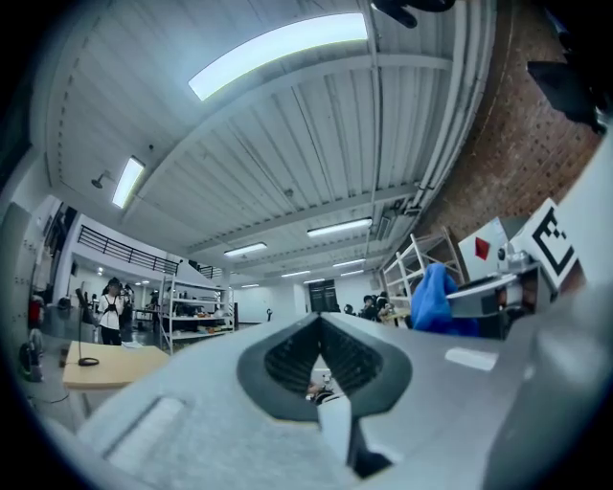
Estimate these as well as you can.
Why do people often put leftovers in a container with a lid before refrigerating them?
A lid helps keep the food from drying out and stops smells from spreading.
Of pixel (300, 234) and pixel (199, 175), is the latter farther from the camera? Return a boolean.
False
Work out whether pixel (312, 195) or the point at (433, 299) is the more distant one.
pixel (312, 195)
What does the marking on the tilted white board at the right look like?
It is a bold black blocky pattern on white, like a square visual marker.
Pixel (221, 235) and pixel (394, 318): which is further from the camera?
pixel (221, 235)
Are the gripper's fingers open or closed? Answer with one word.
Closed
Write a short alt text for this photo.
A fisheye view from a gripper camera shows a large indoor workspace with shelves, tables, people and a high white ceiling.
